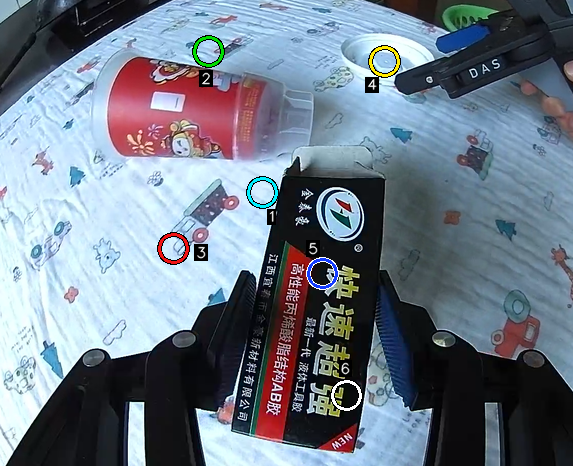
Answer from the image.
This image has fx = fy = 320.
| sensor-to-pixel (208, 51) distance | 32.0 cm. |
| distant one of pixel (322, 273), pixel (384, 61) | Pixel (384, 61). |
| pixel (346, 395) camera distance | 9.0 cm. |
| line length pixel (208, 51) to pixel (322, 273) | 32.6 cm. |
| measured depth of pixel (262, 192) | 21.5 cm. |
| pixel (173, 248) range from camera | 20.1 cm. |
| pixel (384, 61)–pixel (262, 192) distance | 19.2 cm. |
